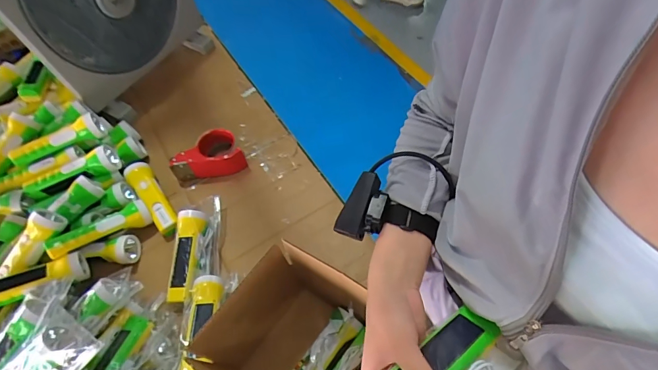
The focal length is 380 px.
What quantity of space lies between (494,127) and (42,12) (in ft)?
2.737

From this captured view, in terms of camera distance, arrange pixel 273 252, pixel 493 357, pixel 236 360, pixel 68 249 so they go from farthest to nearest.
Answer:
pixel 68 249
pixel 236 360
pixel 273 252
pixel 493 357

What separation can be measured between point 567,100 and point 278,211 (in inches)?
25.08

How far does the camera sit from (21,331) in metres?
0.574

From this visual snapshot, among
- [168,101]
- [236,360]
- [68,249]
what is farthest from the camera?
[168,101]

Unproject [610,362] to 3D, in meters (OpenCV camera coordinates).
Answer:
(0.176, 0.111, 0.219)

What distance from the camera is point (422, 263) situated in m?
0.367

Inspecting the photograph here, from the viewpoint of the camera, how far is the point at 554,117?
202 mm

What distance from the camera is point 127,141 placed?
2.707 feet

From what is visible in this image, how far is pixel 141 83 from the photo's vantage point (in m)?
0.942

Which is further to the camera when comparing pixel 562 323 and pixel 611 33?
pixel 562 323

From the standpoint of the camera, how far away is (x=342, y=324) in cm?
56.6

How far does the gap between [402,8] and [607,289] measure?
2438 millimetres

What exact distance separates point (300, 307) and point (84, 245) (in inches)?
15.84

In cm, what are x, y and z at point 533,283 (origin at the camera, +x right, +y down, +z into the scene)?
(14.2, 6.9, 25.0)

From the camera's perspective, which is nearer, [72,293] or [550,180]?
[550,180]

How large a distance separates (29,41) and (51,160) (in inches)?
8.55

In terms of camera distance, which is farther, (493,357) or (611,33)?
(493,357)

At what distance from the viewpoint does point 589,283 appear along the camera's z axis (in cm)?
22.1

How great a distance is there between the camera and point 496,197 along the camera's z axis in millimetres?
260

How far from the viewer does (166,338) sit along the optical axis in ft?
2.059

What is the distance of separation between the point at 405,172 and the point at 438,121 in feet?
0.217

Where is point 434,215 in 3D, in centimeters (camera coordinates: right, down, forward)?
(11.0, 3.2, 38.3)
